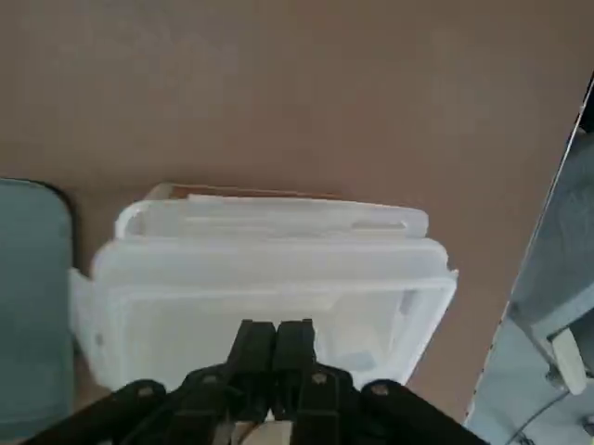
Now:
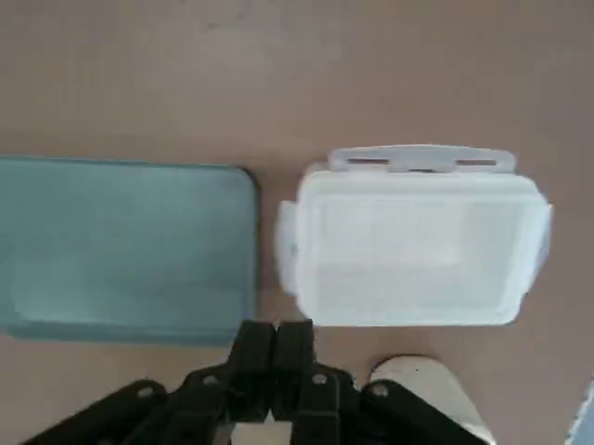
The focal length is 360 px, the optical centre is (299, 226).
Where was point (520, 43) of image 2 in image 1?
[404, 67]
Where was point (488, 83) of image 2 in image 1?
[372, 108]
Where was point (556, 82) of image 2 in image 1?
[437, 116]
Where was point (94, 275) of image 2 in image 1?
out of view
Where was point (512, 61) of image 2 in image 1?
[396, 86]
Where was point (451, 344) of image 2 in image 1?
hidden
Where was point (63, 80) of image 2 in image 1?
out of view
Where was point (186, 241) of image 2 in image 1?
out of view
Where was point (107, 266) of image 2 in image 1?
out of view
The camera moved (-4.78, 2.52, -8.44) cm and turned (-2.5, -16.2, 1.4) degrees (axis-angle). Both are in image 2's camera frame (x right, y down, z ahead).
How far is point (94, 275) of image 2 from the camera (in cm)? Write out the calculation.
In image 1: out of view, so can't triangulate
Depth ≈ 46.2 cm
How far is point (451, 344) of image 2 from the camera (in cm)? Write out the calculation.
In image 1: hidden, so can't triangulate
Depth ≈ 51.5 cm
